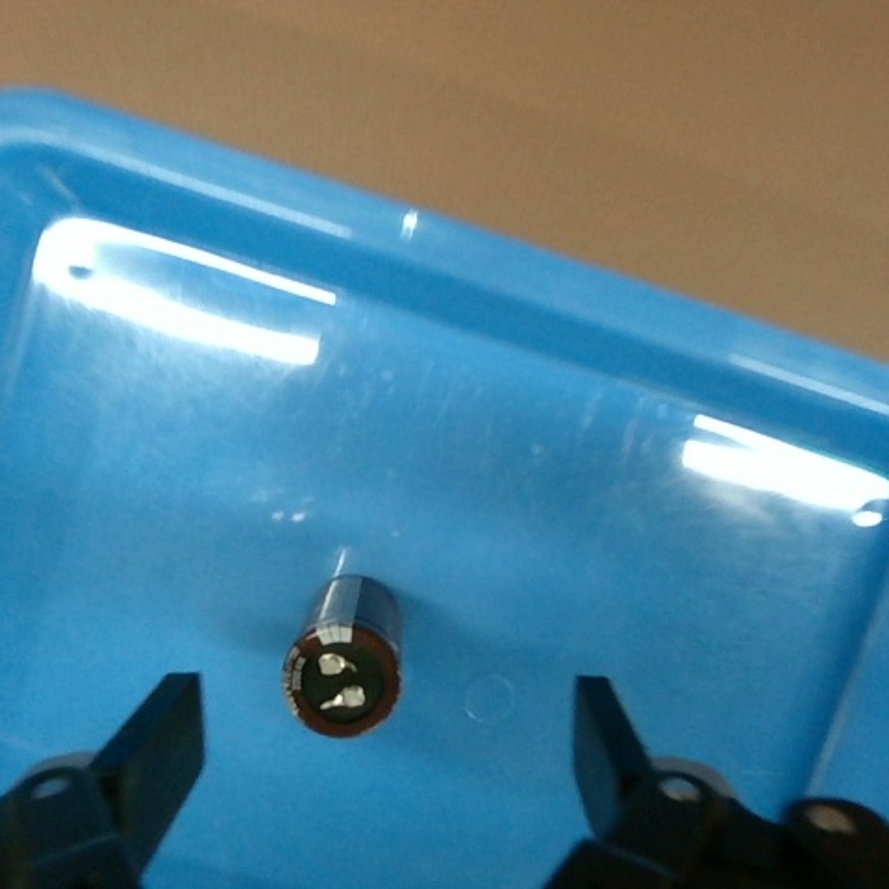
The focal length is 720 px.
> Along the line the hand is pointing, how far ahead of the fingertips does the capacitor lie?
0.7 in
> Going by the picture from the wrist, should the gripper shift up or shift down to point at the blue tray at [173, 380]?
Up
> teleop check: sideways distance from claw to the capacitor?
0.5 in left
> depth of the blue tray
8.6 in
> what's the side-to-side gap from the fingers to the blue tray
2.7 in left
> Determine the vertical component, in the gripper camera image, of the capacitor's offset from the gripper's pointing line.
0.2 in up
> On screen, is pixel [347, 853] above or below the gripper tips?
Below
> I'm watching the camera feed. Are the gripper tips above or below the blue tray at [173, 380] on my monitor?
Below
